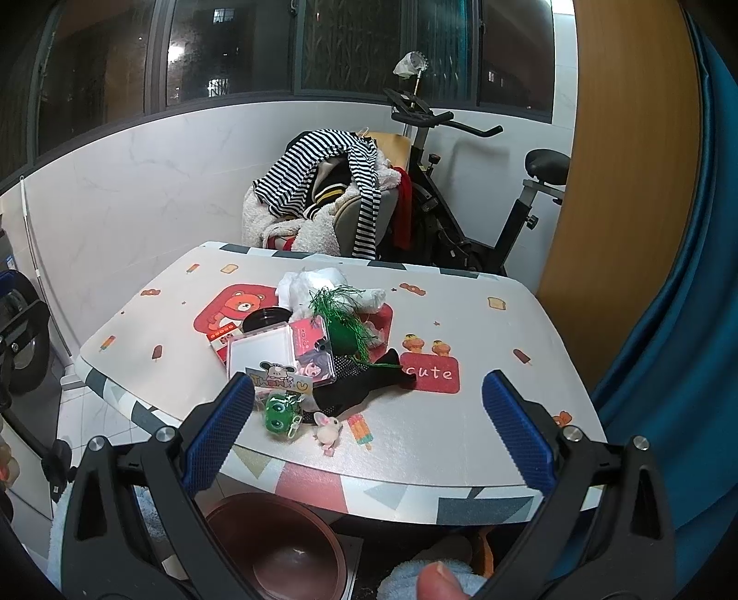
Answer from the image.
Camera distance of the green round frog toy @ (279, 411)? Approximately 30.5 centimeters.
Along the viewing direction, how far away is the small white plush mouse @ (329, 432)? Approximately 30.5 centimeters.
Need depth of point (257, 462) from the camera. Approximately 27.8 centimeters.
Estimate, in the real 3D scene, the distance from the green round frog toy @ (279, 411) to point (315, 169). Approximately 85.0 centimeters.
